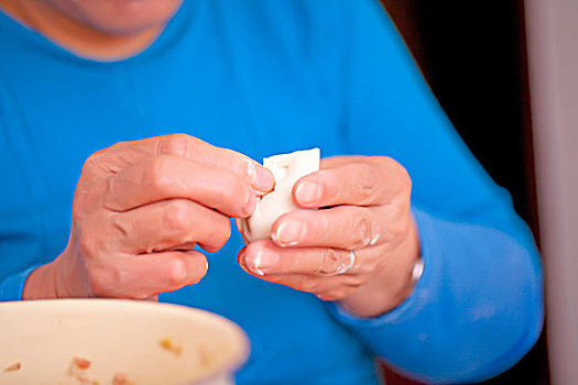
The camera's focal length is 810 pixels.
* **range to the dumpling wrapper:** 462 millimetres
